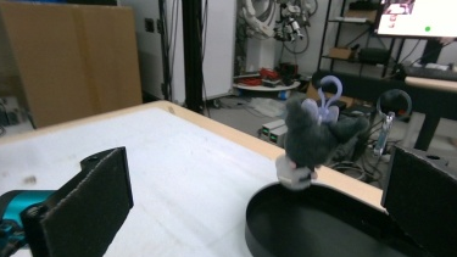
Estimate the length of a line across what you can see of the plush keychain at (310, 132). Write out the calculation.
Real size ≈ 7.7 cm
Opposite edges: (286, 108), (332, 153)
Size in pixels = sqrt((332 - 286)^2 + (153 - 108)^2) = 64 px
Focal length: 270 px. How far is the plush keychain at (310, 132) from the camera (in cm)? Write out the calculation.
Distance = focal length * real size / size in pixels = 270 * 7.7 / 64 = 32.5 cm
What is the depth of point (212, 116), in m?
2.53
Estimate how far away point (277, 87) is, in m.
3.04
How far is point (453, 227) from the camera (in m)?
0.07
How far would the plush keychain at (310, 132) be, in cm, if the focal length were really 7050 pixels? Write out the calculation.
Distance = focal length * real size / size in pixels = 7050 * 7.7 / 64 = 848.2 cm
